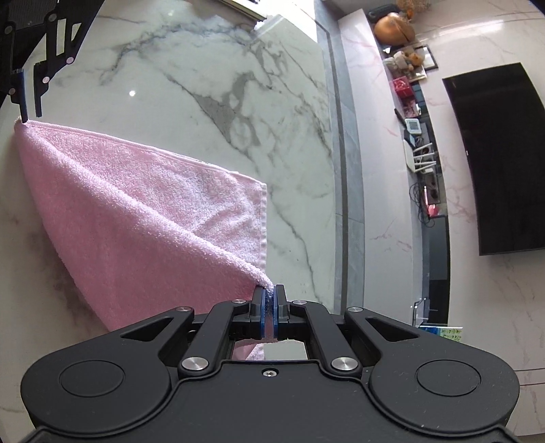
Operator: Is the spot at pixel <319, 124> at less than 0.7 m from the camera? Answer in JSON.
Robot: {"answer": true}
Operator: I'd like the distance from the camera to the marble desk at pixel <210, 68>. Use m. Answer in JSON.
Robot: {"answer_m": 0.316}
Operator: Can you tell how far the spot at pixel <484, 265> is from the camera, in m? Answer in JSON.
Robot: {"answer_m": 1.013}
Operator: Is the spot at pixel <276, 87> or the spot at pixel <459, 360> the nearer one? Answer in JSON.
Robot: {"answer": "spot at pixel <459, 360>"}
